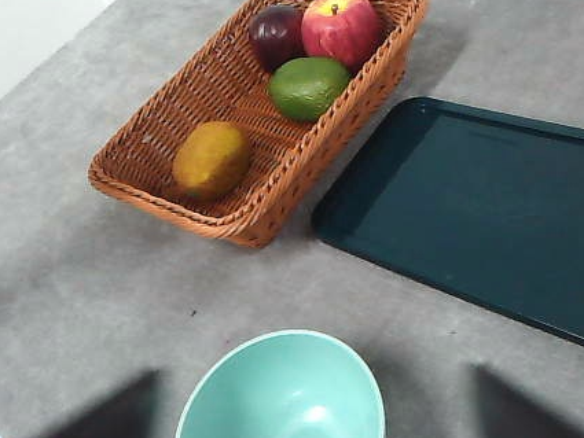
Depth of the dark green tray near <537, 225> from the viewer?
41.7cm

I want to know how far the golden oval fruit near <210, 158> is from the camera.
50.0cm

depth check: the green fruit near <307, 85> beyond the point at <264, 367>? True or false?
True

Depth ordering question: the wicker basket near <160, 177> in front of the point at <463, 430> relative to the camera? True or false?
False

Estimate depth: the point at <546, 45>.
53.1cm

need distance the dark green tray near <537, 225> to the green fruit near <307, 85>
21.5cm

